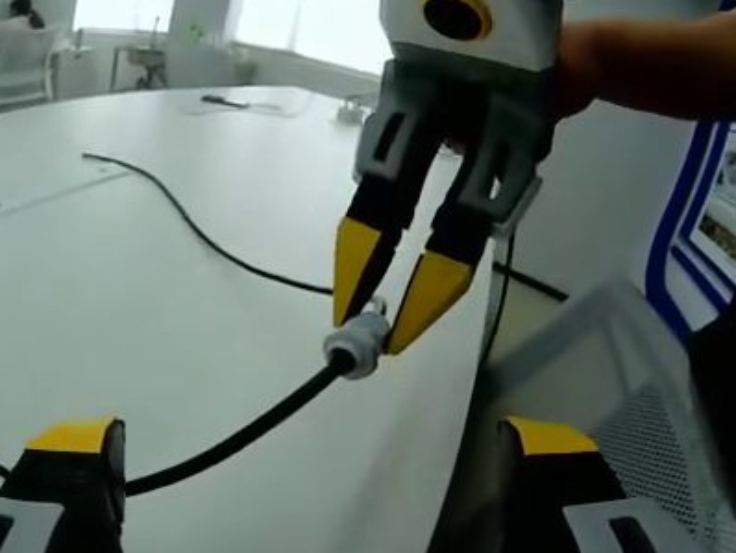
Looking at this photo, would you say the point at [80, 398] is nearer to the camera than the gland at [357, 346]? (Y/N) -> N.
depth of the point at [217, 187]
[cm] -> Its depth is about 57.8 cm.
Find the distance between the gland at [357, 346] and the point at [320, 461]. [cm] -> Roughly 14.6 cm.
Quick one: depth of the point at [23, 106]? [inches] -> Approximately 69.2 in.
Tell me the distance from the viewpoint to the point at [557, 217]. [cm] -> It's roughly 224.9 cm from the lens.
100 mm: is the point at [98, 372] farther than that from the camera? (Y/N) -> Y.
